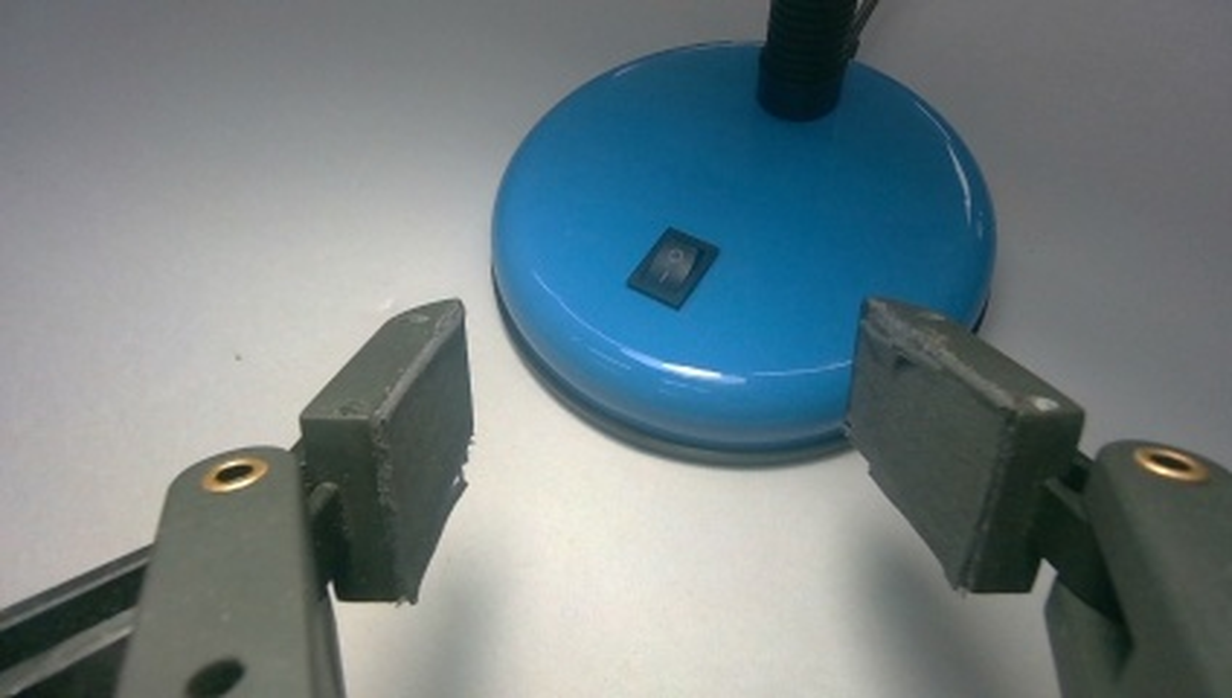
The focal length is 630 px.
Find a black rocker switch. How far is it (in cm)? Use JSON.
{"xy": [669, 263], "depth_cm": 16.1}
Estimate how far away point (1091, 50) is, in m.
0.226
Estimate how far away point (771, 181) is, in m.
0.173
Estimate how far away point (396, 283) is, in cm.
19.9
